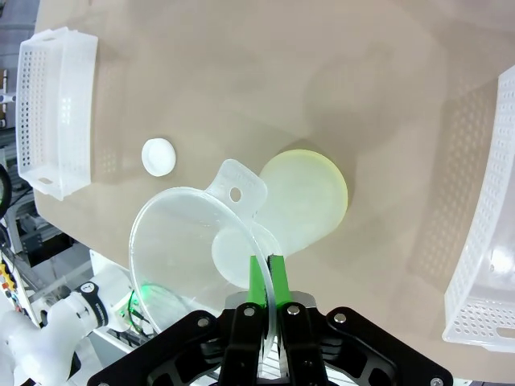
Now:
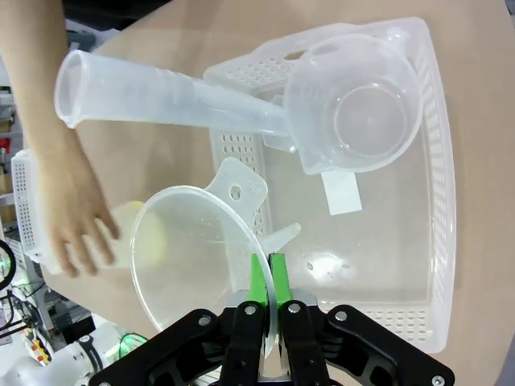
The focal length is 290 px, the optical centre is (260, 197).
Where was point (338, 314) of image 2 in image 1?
on the gripper
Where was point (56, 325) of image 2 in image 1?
[26, 247]
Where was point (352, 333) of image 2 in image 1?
on the gripper
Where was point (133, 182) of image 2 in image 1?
[278, 112]
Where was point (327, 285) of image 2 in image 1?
[494, 284]
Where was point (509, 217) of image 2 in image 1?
out of view
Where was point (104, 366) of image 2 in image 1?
[109, 321]
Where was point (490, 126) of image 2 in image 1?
out of view
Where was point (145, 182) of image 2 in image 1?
[306, 117]
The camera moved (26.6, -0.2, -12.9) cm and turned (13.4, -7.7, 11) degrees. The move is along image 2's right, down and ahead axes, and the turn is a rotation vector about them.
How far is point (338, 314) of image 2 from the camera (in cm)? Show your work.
In image 1: it moves with the camera, so can't triangulate
Depth by eye ≈ 9.9 cm
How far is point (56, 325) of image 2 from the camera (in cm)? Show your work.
In image 1: (26, 247)
Lens distortion: too large to triangulate
Depth by eye ≈ 147.7 cm
